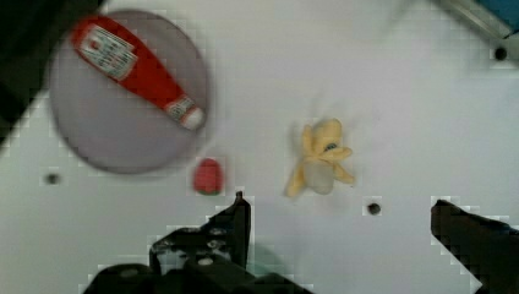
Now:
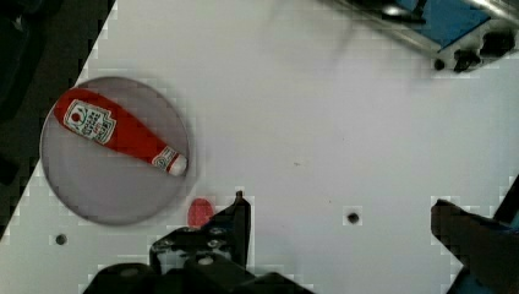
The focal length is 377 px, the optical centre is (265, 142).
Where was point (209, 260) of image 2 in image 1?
on the gripper
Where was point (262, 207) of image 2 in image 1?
hidden
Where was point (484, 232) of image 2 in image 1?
on the gripper
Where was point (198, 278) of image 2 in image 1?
on the gripper
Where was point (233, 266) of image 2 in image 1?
on the gripper
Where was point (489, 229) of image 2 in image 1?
on the gripper
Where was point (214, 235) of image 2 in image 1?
on the gripper
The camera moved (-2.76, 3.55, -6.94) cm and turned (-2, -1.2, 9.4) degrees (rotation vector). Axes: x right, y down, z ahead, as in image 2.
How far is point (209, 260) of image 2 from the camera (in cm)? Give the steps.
Same point in image 1: it moves with the camera, so can't triangulate
Depth ≈ 10.2 cm
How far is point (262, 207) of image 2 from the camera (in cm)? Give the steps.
Same point in image 1: hidden, so can't triangulate
Depth ≈ 48.0 cm
